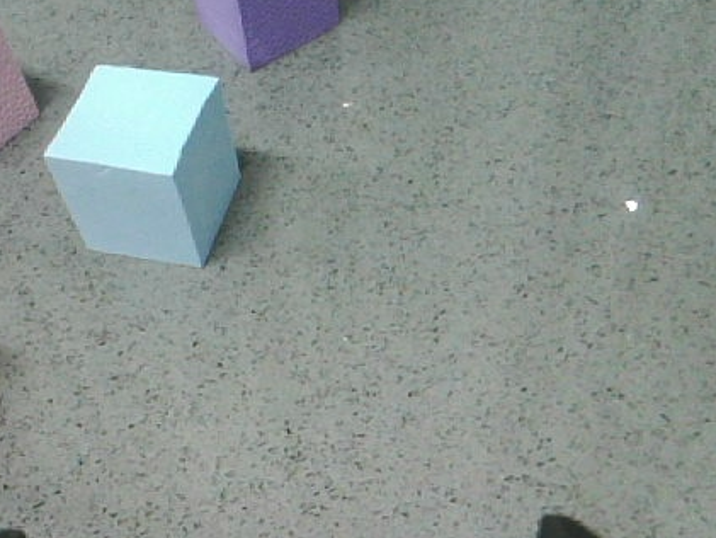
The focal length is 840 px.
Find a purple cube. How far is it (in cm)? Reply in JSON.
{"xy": [262, 11], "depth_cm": 43.6}
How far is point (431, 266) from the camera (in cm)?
37.5
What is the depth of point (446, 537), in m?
0.31
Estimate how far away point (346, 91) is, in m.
0.44
